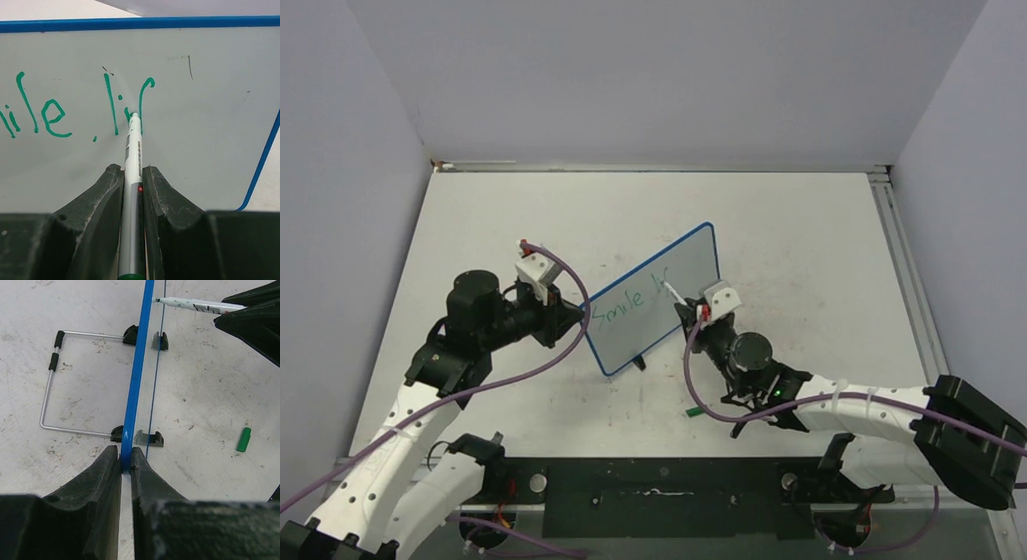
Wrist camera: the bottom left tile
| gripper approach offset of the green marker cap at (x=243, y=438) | 14.9 centimeters |
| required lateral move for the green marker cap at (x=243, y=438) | right |
